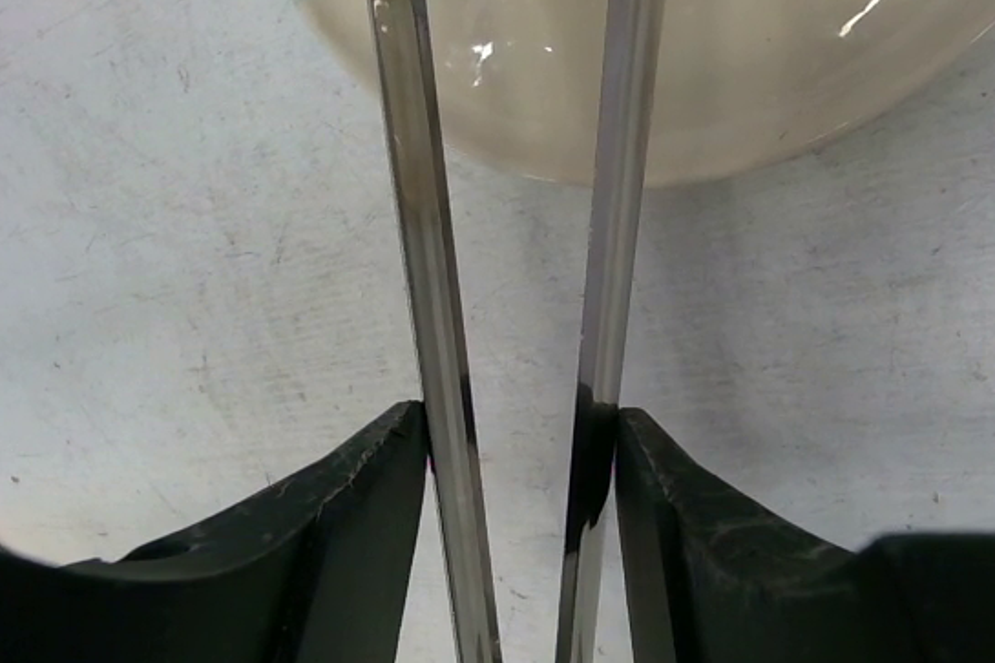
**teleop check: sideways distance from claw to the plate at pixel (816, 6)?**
5.9 cm right

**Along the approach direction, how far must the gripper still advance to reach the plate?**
6.1 cm

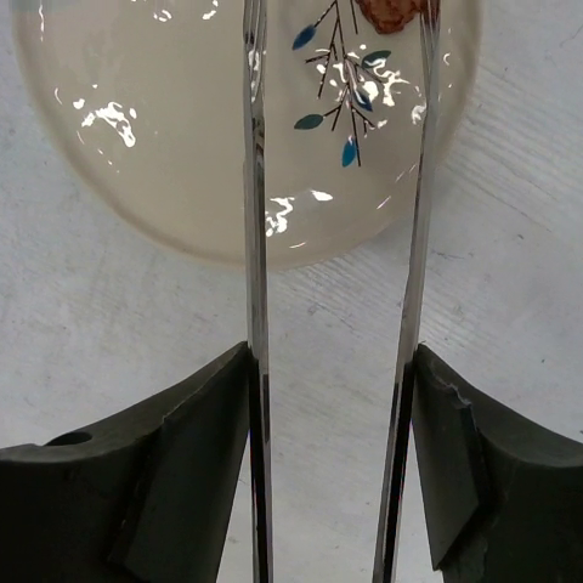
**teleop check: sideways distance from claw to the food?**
2.1 cm right

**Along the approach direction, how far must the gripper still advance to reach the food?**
13.5 cm

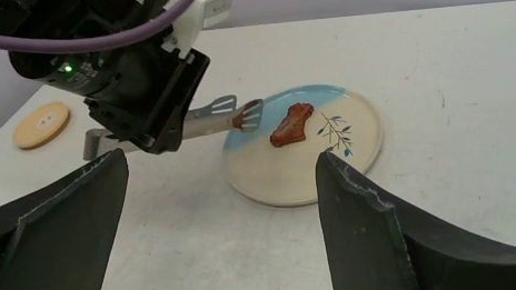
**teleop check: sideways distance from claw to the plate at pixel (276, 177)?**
5.1 cm right

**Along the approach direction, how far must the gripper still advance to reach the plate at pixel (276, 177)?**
19.4 cm

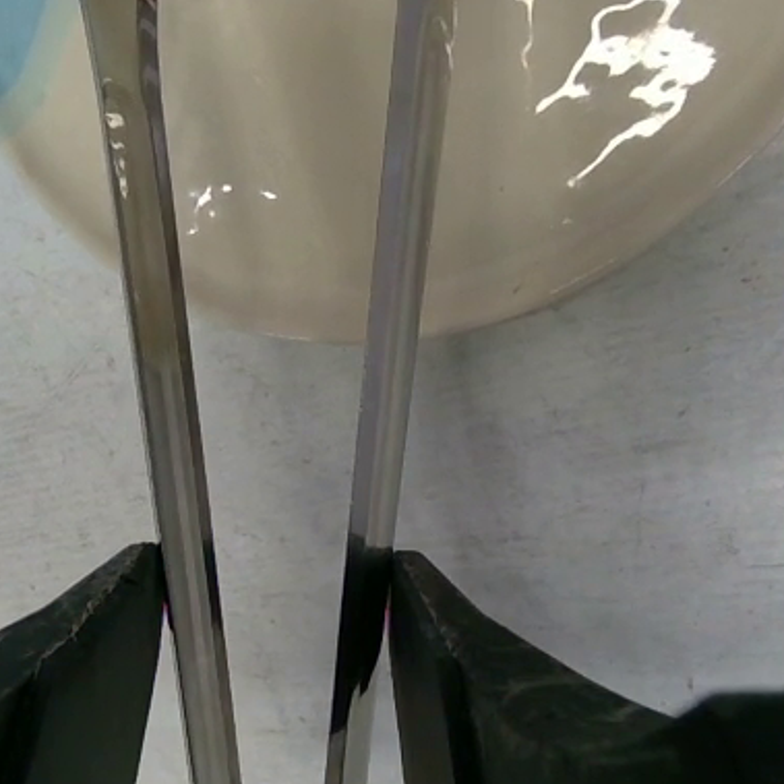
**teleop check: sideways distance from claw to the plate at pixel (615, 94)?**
6.2 cm right

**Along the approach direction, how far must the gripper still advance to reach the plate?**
6.6 cm

